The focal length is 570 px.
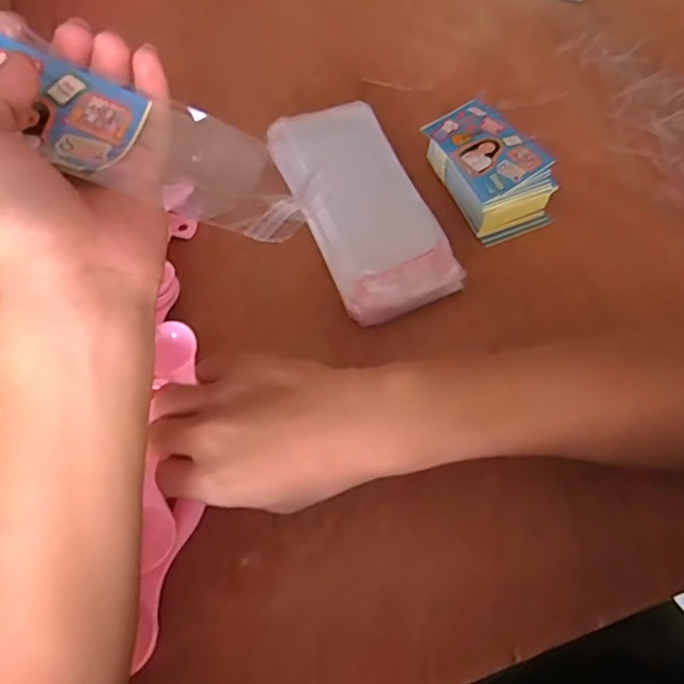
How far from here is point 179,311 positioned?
430mm

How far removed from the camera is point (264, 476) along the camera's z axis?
0.947ft

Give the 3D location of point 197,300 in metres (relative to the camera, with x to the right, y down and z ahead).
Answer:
(-0.105, -0.032, 0.432)

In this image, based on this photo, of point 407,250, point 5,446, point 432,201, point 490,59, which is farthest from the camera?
point 490,59

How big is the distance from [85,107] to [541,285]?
1.032ft

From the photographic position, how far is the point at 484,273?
427 mm

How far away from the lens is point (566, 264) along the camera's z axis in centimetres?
42.1

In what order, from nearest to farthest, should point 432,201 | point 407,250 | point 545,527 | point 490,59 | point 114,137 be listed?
point 114,137
point 545,527
point 407,250
point 432,201
point 490,59

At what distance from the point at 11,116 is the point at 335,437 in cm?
19.4

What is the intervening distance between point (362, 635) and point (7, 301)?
0.799 ft

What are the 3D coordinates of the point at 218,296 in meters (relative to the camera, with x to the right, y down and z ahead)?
(-0.090, -0.035, 0.433)

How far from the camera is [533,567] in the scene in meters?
0.335

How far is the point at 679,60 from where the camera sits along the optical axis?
1.818ft

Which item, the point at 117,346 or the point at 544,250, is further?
the point at 544,250

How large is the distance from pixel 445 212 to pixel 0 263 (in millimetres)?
328

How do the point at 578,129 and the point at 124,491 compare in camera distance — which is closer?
the point at 124,491

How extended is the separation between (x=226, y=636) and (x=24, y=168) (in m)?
0.254

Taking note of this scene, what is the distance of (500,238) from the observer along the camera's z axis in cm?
44.1

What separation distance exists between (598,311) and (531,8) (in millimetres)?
383

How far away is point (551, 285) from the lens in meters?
0.415

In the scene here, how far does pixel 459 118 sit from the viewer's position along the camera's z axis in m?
0.449

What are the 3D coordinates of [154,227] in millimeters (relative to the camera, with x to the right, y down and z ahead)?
(-76, -48, 240)

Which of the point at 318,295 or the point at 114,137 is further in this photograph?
the point at 318,295
